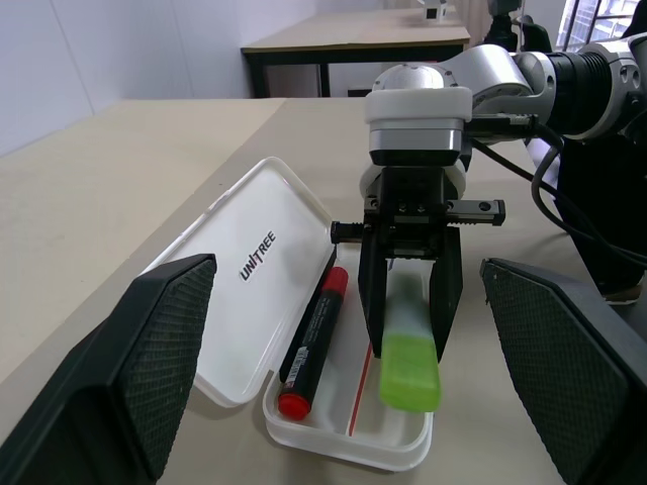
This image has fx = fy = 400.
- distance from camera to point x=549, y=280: 3.0 in
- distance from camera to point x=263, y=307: 10.0 in
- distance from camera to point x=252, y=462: 7.6 in
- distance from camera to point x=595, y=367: 2.4 in
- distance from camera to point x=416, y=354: 7.2 in
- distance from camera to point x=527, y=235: 13.0 in
